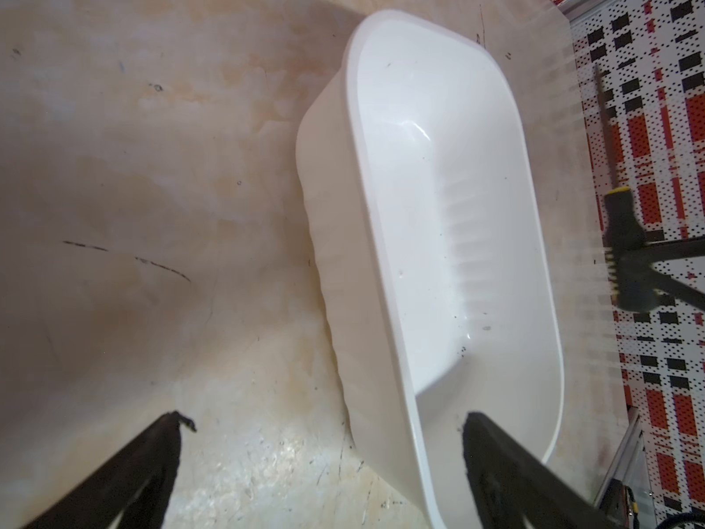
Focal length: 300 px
* **the bin near (442, 183) sideways distance from gripper:** 100 mm to the right
* **gripper-frame up/down to the bin near (442, 183):** 34 mm up
* **forward distance from fingertips along the gripper's axis to the bin near (442, 183):** 175 mm
